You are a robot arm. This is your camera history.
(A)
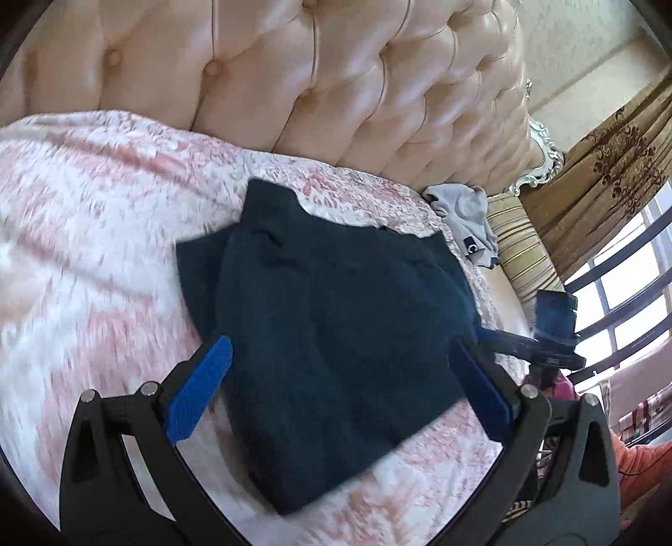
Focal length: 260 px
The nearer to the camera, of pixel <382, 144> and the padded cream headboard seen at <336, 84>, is the padded cream headboard seen at <336, 84>.
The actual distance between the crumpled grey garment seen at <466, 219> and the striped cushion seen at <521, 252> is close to 33 centimetres.
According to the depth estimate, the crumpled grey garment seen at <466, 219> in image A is 69 centimetres from the camera.
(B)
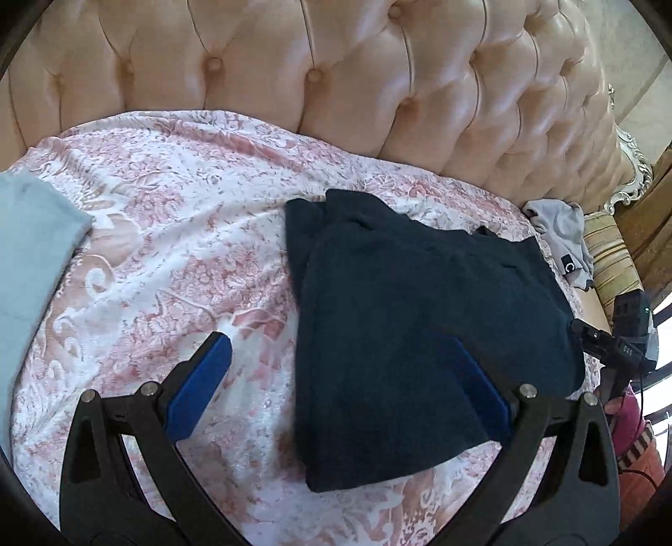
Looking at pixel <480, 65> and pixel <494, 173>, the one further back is pixel <494, 173>.
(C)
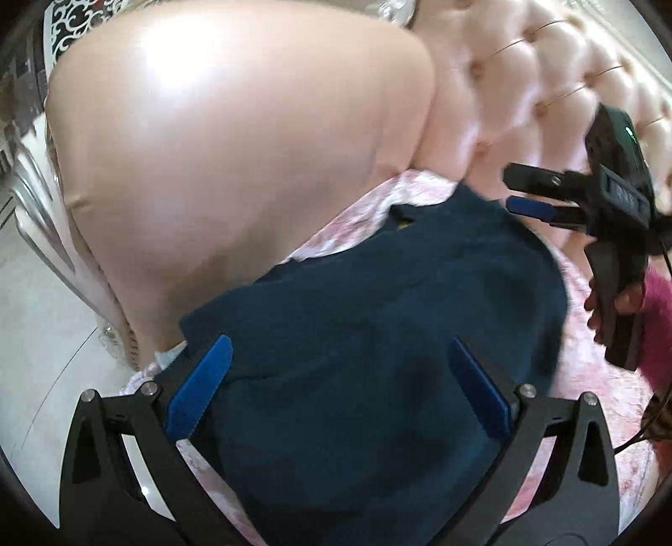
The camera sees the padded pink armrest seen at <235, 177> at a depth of 14 centimetres.
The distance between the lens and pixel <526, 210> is 21 centimetres.
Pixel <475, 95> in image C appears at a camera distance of 31 centimetres.
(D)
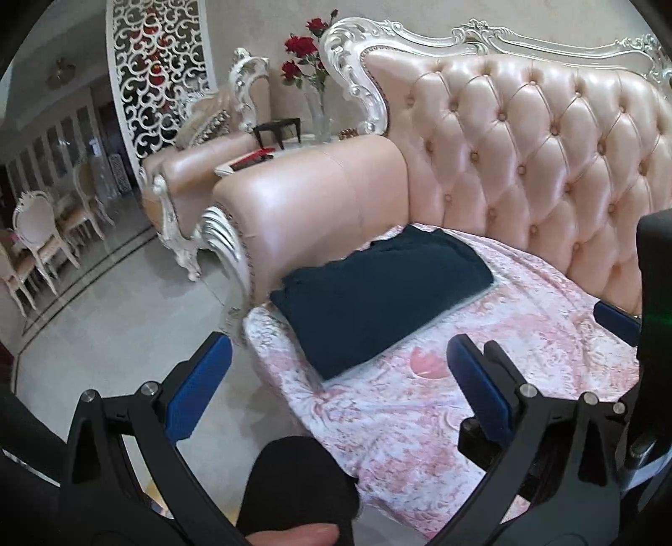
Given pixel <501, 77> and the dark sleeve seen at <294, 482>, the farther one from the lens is pixel <501, 77>.
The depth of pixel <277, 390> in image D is 34 centimetres.
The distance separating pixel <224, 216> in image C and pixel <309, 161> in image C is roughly 9 centimetres.
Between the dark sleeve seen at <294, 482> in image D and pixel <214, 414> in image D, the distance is 69 centimetres.
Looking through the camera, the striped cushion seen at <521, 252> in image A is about 79 centimetres away.
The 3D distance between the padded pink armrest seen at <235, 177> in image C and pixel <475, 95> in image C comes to 40 centimetres.
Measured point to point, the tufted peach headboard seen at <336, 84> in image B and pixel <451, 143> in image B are 23 centimetres apart.
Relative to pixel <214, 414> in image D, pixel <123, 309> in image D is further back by 41 centimetres.
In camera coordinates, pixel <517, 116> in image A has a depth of 53 centimetres.
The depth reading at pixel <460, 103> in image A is 41 centimetres.
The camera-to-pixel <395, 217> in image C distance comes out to 27 centimetres.
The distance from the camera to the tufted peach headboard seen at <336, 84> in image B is 27 centimetres.
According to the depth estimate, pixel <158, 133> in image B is 22 centimetres from the camera.
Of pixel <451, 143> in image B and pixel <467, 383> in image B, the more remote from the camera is pixel <451, 143> in image B.
